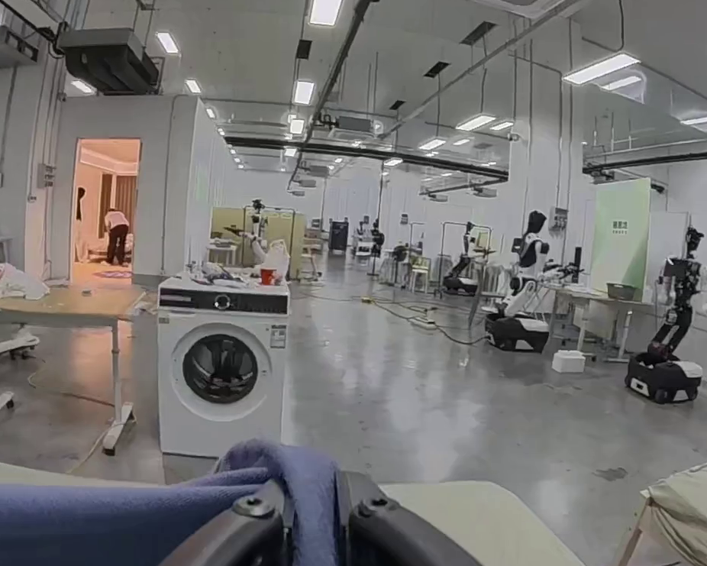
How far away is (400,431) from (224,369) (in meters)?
1.15

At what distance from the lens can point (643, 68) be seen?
22.073 ft

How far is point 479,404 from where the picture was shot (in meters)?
3.06

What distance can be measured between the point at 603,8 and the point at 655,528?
726.4cm

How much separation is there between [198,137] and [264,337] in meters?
5.67

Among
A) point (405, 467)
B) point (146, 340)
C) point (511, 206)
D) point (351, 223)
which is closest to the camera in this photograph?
point (405, 467)

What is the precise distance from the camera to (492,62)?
709.8 centimetres

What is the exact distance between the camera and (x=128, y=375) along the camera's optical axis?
2.83 m

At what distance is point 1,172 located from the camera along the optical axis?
494.2cm

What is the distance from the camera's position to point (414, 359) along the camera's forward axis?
4093 millimetres

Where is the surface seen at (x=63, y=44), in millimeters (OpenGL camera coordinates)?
(-3765, 3181, -4310)

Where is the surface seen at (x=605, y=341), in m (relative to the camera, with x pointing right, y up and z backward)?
(3.390, -0.762, -5.204)

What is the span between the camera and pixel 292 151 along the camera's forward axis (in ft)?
26.10

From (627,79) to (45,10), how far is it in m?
9.44

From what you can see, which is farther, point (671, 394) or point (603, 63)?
point (603, 63)

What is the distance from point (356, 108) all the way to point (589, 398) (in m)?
7.37

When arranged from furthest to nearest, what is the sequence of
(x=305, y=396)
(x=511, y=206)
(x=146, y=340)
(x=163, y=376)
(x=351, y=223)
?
1. (x=351, y=223)
2. (x=511, y=206)
3. (x=146, y=340)
4. (x=305, y=396)
5. (x=163, y=376)

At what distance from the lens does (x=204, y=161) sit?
7033 mm

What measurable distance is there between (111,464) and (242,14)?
8.21 m

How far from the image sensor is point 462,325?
5904 millimetres

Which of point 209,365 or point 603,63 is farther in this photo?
point 603,63

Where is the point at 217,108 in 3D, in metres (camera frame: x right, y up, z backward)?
(-2.759, 3.609, -8.215)

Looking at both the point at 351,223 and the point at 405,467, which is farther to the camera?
the point at 351,223
